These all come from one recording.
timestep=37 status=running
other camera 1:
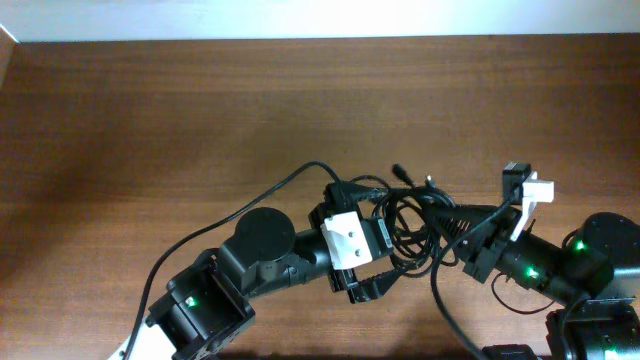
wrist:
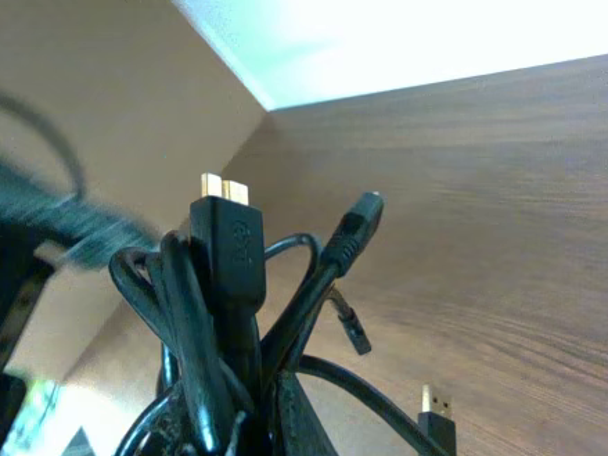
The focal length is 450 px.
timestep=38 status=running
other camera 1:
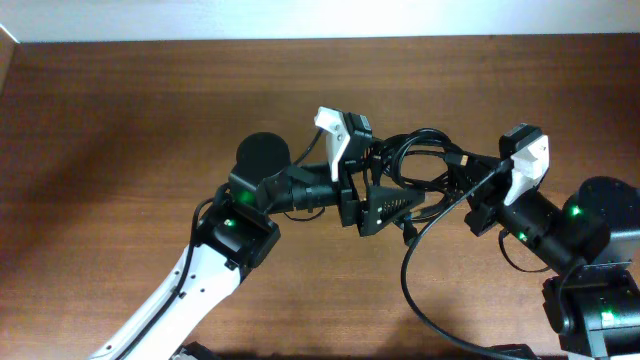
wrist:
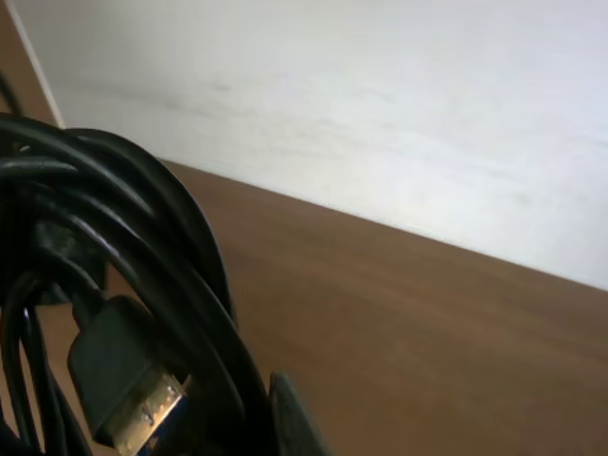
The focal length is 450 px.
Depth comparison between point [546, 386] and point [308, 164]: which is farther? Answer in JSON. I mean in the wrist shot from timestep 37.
{"answer": "point [308, 164]"}
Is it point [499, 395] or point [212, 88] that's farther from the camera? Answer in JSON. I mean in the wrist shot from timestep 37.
{"answer": "point [212, 88]"}
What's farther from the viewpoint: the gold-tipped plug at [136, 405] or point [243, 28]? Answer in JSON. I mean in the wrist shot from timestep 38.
{"answer": "point [243, 28]"}
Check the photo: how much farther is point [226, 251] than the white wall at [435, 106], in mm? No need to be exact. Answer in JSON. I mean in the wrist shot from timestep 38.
{"answer_mm": 102}
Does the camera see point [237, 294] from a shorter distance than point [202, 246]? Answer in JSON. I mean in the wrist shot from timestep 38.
{"answer": false}
